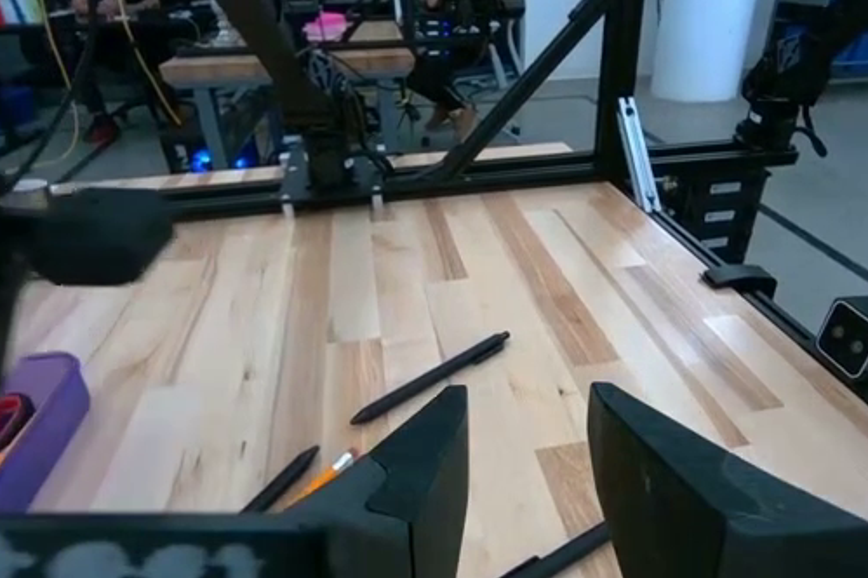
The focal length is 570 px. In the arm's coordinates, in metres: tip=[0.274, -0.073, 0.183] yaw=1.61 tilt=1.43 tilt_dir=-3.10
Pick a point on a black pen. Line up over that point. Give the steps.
Black pen: pixel (491, 347)
Spot straight below the gripper: below the picture
Error right in the picture ≈ -0.006 m
Error up in the picture ≈ 0.287 m
Picture right, in the arm's axes = (cos(yaw), sin(yaw)) = (cos(1.61), sin(1.61)) = (-0.039, 0.999)
Picture up, in the arm's axes = (-sin(yaw), cos(yaw)) = (-0.999, -0.039)
Move = error right · picture right + error up · picture up = -0.006 · (-0.039, 0.999) + 0.287 · (-0.999, -0.039) = (-0.286, -0.017) m
New position = tip + move = (0.274, -0.073) + (-0.286, -0.017) = (-0.012, -0.090) m
Distance to move = √((-0.286)² + (-0.017)²) = 0.287 m
Lined up to begin with (within 0.02 m)? 0.287 ≥ 0.02, so no
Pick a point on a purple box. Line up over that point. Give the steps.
Purple box: pixel (47, 378)
Spot straight below the gripper: below the picture
Error right in the picture ≈ -0.310 m
Error up in the picture ≈ 0.228 m
Picture right, in the arm's axes = (cos(yaw), sin(yaw)) = (cos(1.61), sin(1.61)) = (-0.039, 0.999)
Picture up, in the arm's axes = (-sin(yaw), cos(yaw)) = (-0.999, -0.039)
Move = error right · picture right + error up · picture up = -0.310 · (-0.039, 0.999) + 0.228 · (-0.999, -0.039) = (-0.216, -0.319) m
New position = tip + move = (0.274, -0.073) + (-0.216, -0.319) = (0.058, -0.392) m
Distance to move = √((-0.216)² + (-0.319)²) = 0.385 m
Lined up to begin with (within 0.02 m)? 0.385 ≥ 0.02, so no
